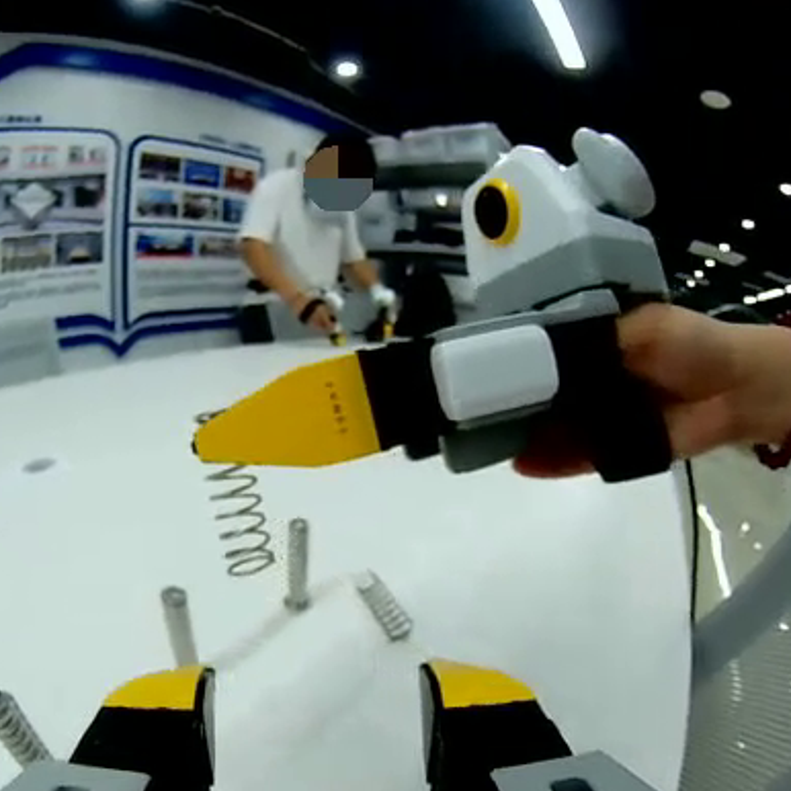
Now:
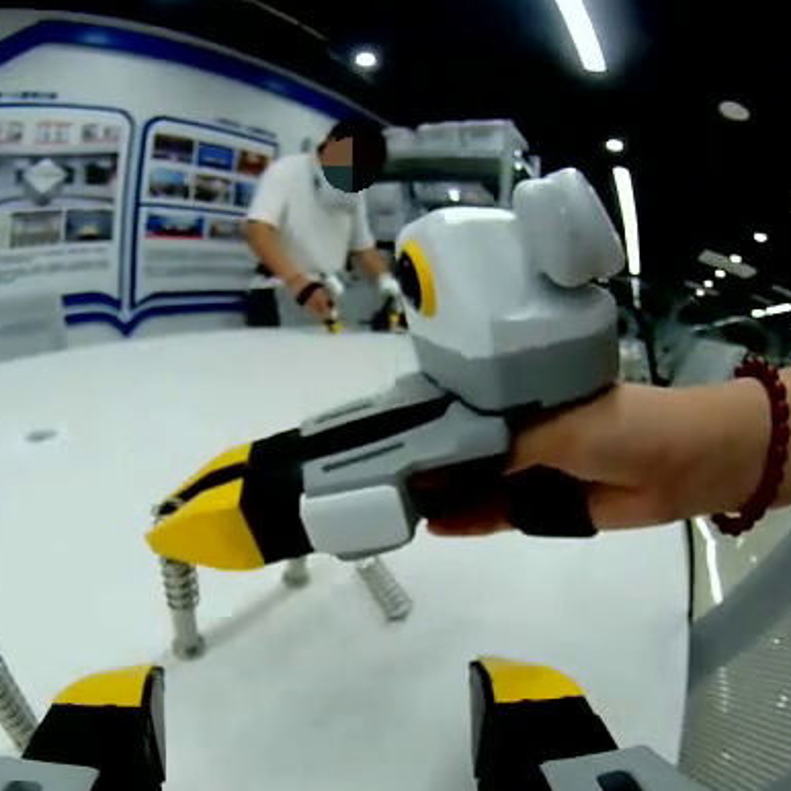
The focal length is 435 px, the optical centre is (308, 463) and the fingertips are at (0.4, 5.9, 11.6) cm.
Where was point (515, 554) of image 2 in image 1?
[519, 560]
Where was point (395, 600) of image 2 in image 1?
[396, 620]
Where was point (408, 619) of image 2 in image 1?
[410, 638]
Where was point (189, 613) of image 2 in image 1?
[188, 643]
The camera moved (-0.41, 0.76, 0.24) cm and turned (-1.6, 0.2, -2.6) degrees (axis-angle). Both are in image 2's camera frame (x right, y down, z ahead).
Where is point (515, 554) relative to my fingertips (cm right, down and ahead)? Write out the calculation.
In image 1: (519, 560)
Lens distortion: too large to triangulate
Estimated depth: about 29.2 cm
Right of the camera: about 15.4 cm
Down from the camera: about 6.7 cm
From the fingertips = (right, down, depth) - fingertips = (15.4, 6.7, 29.2) - (0.4, 5.9, 11.6) = (15.0, 0.8, 17.6) cm
Between the fingers? no
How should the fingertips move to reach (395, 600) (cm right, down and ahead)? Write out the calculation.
In image 1: (396, 620)
Lens distortion: too large to triangulate
Estimated depth: about 23.4 cm
Right of the camera: about 4.9 cm
Down from the camera: about 7.8 cm
From the fingertips = (right, down, depth) - fingertips = (4.9, 7.8, 23.4) - (0.4, 5.9, 11.6) = (4.5, 1.9, 11.8) cm
Between the fingers? no
